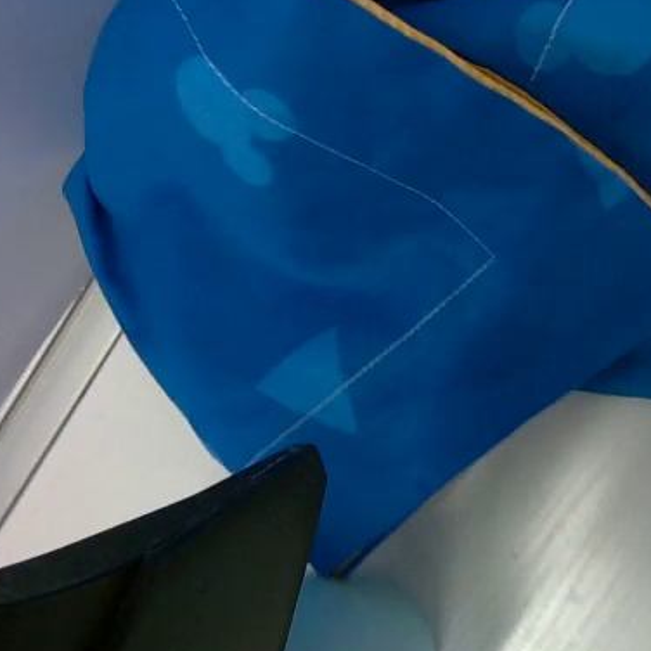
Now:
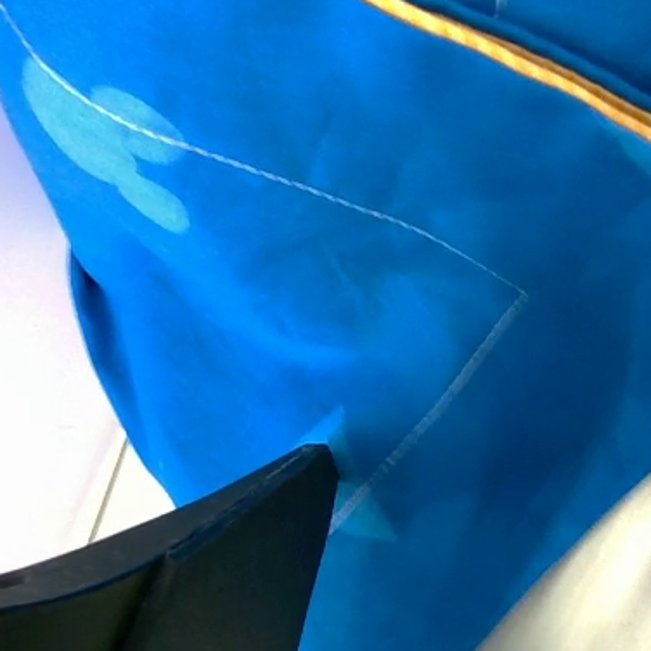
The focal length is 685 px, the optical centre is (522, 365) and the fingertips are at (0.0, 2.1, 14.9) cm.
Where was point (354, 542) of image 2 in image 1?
[325, 431]
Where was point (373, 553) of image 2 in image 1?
[339, 440]
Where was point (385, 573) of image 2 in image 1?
[348, 458]
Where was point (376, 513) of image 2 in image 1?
[347, 409]
